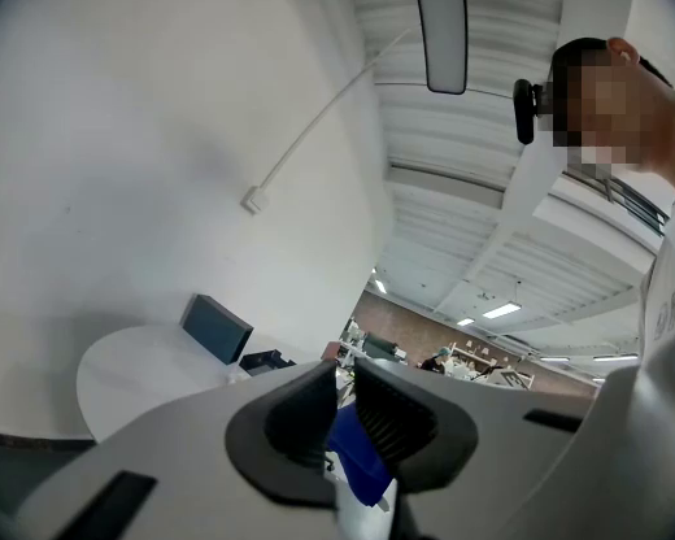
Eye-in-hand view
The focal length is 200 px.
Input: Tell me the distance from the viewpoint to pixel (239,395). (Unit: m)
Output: 0.068 m from the camera.
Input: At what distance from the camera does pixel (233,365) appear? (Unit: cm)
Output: 58.9 cm or so.
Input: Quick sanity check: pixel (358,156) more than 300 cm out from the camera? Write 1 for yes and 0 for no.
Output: 0
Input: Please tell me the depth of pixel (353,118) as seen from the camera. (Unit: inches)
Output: Depth: 40.1 in.
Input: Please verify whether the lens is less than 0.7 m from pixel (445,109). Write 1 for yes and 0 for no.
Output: 0
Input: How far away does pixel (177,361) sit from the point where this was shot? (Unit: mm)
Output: It's 434 mm away.
